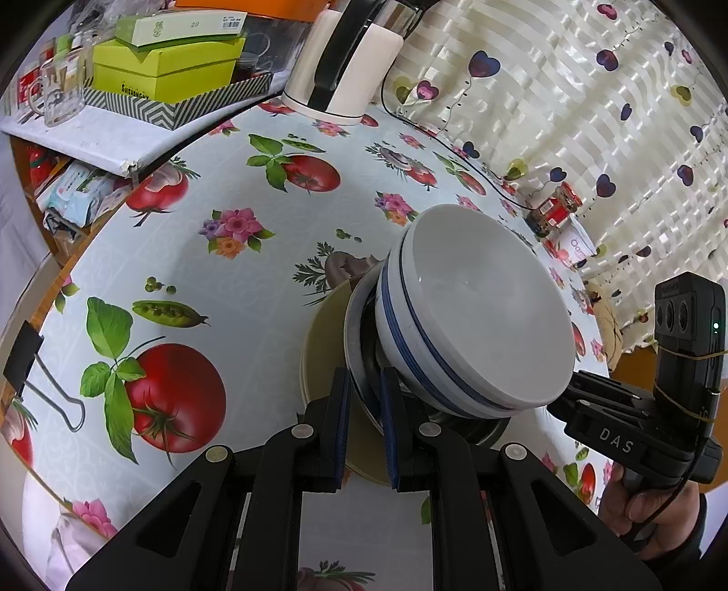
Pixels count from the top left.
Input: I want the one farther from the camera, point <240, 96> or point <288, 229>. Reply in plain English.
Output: Of point <240, 96> and point <288, 229>, the one farther from the camera is point <240, 96>.
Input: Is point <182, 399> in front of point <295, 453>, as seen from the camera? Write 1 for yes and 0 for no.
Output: 0
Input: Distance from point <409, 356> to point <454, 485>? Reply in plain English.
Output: Between point <454, 485> and point <409, 356>, the distance is 0.058 meters.
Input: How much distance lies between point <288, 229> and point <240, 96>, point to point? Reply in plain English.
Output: The estimated distance from point <240, 96> to point <288, 229> is 0.287 meters.
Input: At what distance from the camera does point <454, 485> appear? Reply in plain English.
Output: The depth of point <454, 485> is 0.054 meters.
